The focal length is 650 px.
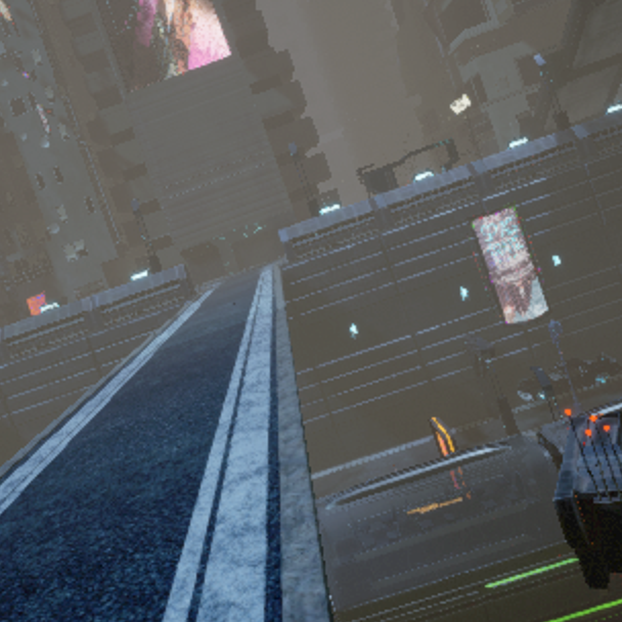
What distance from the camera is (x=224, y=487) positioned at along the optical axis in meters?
6.43

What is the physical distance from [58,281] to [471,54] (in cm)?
4180

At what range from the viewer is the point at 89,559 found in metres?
5.77

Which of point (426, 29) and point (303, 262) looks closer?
point (303, 262)

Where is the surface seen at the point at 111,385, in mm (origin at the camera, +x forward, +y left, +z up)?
(15010, 4687, -1696)

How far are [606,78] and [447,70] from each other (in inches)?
869

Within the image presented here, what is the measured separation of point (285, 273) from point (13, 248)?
2588 centimetres

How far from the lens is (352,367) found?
3869 cm

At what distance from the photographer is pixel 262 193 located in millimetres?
48004

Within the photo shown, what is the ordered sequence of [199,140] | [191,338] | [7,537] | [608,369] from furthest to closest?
[199,140], [608,369], [191,338], [7,537]

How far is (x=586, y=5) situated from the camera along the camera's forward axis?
116ft

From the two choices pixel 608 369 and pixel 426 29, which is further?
pixel 426 29

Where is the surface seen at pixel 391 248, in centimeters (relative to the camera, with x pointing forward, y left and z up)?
(3801, -445, 372)

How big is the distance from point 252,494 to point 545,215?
35.6 m

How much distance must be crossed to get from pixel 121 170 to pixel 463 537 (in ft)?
126

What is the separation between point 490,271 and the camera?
3866 centimetres

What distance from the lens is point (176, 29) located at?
212 ft

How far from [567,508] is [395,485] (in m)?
12.9

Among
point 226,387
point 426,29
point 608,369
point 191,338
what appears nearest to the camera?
point 226,387

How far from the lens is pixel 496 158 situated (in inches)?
1516

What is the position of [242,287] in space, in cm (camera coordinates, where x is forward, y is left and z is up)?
(3150, 343, 123)

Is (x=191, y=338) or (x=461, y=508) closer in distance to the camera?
(x=191, y=338)

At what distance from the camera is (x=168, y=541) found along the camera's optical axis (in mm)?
5629
